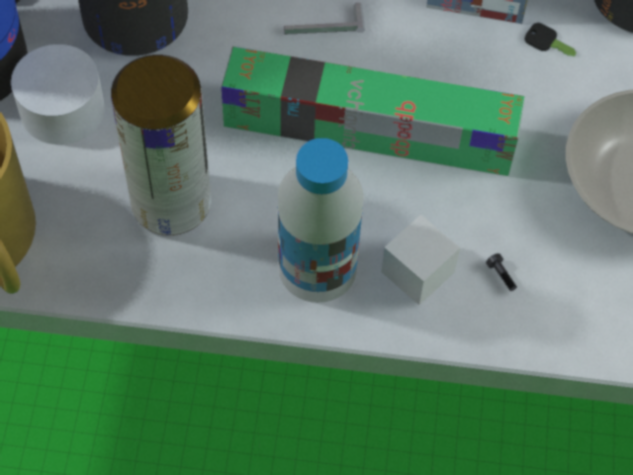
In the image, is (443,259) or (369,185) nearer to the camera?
(443,259)

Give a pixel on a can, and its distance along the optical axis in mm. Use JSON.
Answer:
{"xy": [162, 142], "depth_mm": 834}

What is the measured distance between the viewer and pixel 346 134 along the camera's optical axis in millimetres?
954

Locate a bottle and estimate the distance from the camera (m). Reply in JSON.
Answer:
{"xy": [319, 223], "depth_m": 0.830}

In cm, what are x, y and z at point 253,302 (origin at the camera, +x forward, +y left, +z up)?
(91.2, 4.0, -4.1)

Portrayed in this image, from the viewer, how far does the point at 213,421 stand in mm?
1710

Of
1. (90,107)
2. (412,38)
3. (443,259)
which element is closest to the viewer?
(443,259)

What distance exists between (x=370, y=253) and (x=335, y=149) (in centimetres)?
13.3

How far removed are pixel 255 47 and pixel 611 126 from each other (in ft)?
0.83

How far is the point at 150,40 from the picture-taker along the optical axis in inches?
38.80

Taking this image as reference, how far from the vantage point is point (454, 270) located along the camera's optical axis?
0.92 meters

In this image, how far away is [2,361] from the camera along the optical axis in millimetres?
1742

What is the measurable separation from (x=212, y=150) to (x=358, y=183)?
15.7 cm

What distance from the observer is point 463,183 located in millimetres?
959

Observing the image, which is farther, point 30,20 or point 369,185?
point 30,20

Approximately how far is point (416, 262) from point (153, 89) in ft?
0.65

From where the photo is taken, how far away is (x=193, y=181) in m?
0.89

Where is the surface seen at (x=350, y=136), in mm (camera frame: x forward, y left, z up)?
(956, -23, 68)

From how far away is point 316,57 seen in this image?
1.01 metres
